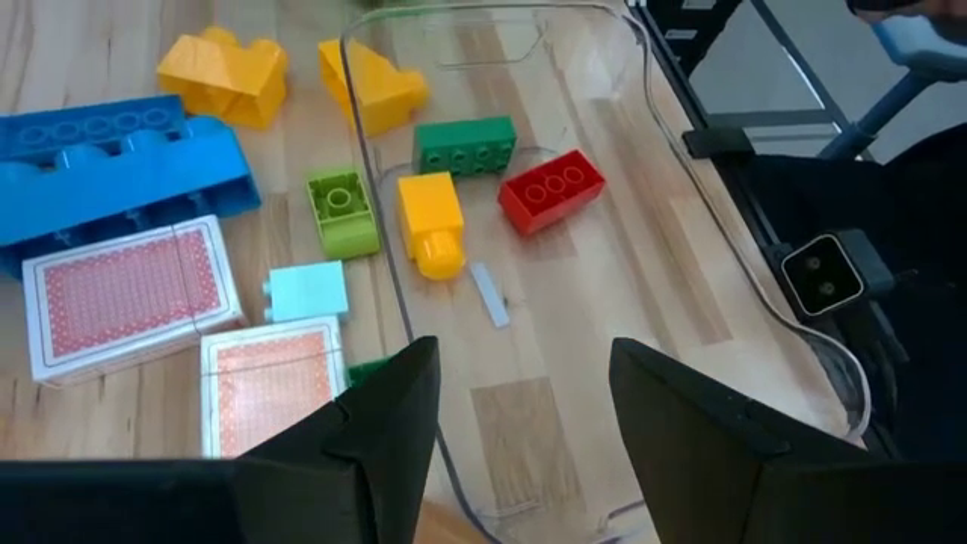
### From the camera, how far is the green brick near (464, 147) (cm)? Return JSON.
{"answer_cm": 30.8}

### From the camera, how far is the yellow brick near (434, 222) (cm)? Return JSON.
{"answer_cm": 27.6}

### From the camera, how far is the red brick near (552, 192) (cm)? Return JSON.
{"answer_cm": 31.3}

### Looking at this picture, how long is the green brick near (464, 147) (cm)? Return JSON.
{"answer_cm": 6.5}

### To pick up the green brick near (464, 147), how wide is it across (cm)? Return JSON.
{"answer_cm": 3.6}

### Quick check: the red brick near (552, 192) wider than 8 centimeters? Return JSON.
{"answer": false}

